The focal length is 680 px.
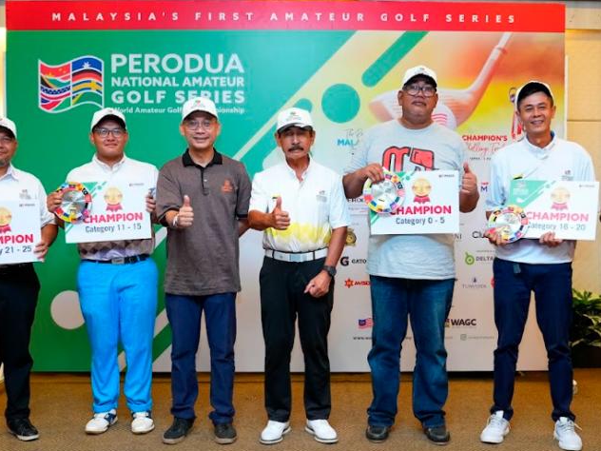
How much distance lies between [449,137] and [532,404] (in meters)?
1.85

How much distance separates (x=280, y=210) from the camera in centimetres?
319

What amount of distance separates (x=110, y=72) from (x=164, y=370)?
6.81 ft

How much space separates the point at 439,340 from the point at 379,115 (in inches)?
76.8

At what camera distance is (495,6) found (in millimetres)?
4707

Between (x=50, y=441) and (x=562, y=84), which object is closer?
(x=50, y=441)

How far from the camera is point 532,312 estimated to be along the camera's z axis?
16.2 feet

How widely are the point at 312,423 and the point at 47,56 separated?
10.0 ft

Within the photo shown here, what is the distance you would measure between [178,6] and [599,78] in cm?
319

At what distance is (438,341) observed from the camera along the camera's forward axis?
3.35 metres

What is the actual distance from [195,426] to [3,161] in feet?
5.51

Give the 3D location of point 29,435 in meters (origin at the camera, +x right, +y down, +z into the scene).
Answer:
(-1.39, 1.07, 3.50)

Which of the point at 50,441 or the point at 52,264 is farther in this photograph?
the point at 52,264

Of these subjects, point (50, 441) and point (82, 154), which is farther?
point (82, 154)

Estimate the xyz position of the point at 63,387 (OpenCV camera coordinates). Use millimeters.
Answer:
(-1604, 1099, 4636)

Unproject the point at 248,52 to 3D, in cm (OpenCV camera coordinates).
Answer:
(-35, -117, 474)

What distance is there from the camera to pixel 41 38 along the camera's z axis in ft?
15.5

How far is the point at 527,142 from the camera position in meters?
3.34

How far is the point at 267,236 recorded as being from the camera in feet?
11.1

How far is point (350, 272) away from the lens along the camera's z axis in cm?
474

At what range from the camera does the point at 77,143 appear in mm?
4742
